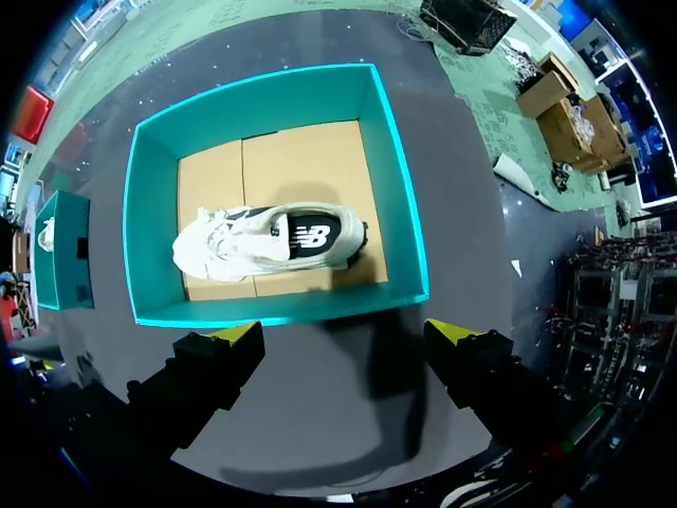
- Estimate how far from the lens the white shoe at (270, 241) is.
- 10.0 inches.
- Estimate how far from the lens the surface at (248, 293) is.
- 13.0 inches.
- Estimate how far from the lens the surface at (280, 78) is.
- 8.9 inches.
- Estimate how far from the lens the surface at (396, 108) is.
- 14.7 inches.
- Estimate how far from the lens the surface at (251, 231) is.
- 9.8 inches.
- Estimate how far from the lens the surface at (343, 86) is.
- 10.4 inches.
